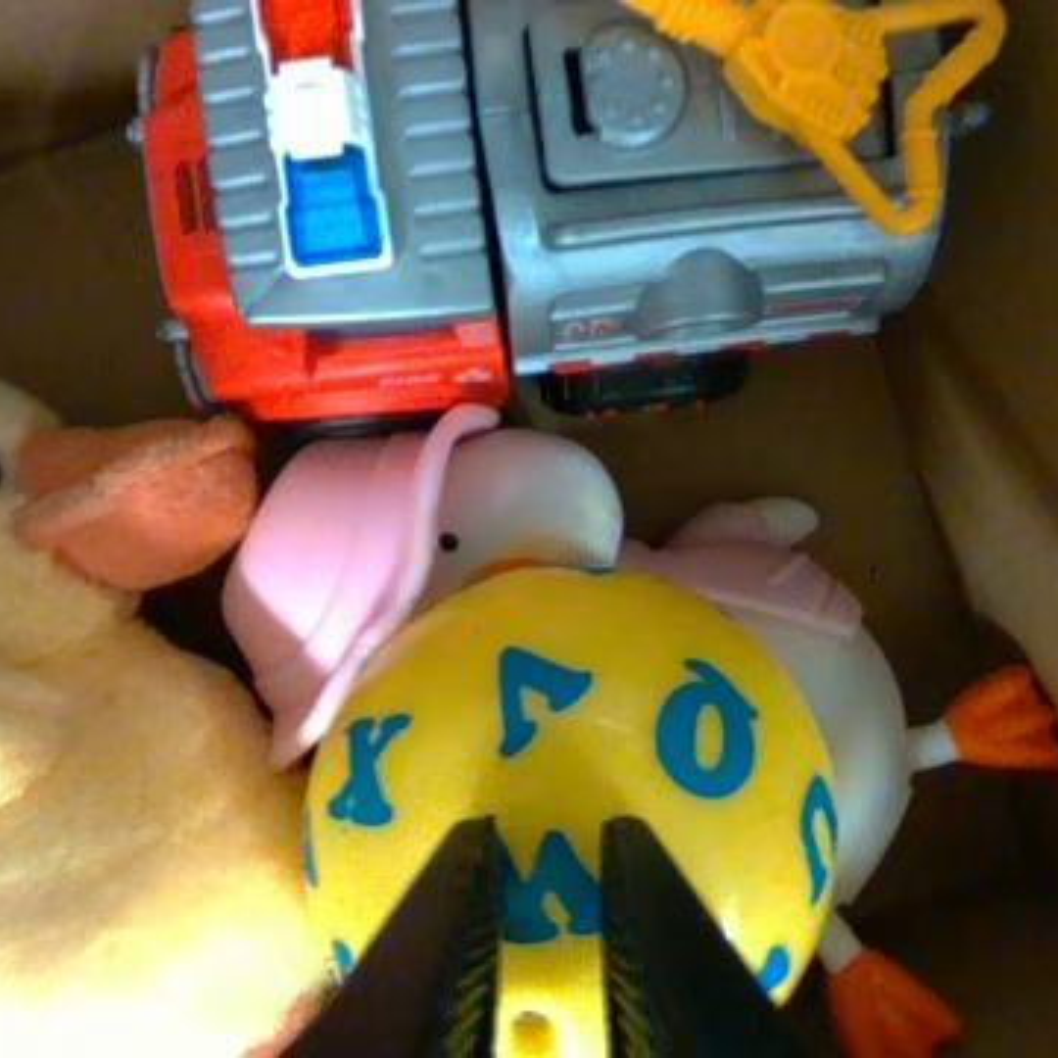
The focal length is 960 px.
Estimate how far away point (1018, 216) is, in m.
0.116
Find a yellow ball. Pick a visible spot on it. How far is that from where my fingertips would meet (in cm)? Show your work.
Where the fingertips would meet: pixel (548, 868), depth ≈ 9.5 cm
Yellow ball: pixel (571, 703), depth ≈ 9.8 cm
Ahead = object depth - fingertip depth = 9.8 - 9.5 = 0.3 cm
Right of the fingertips ≈ 0.2 cm
Down from the fingertips ≈ -1.6 cm
Total distance = sqrt(ahead^2 + right^2 + down^2) = sqrt(0.3^2 + 0.2^2 + (-1.6)^2) = 1.6 cm
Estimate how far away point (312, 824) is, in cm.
10.8
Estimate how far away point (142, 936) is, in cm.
11.0
